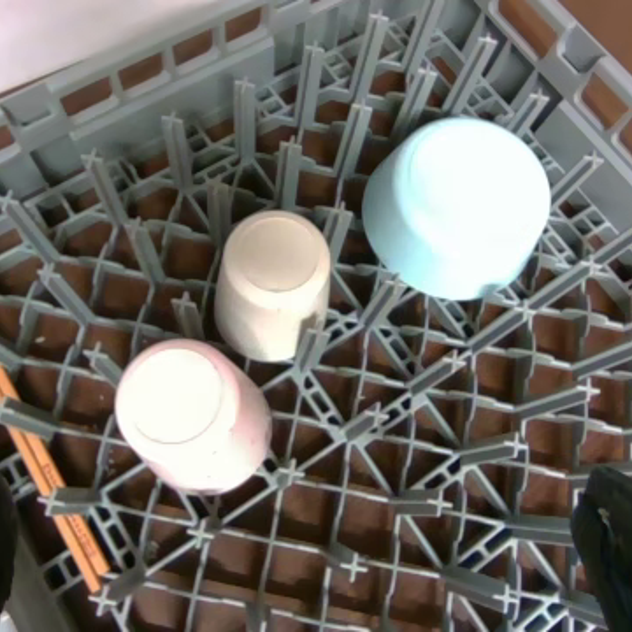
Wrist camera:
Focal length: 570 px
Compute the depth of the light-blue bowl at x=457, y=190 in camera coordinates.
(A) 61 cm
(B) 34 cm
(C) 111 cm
(B)
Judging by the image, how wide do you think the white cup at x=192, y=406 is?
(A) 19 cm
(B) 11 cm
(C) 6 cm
(C)
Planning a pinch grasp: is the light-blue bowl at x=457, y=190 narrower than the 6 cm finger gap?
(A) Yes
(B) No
(B)
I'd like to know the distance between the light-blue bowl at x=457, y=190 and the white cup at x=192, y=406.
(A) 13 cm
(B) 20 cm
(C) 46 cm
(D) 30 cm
(B)
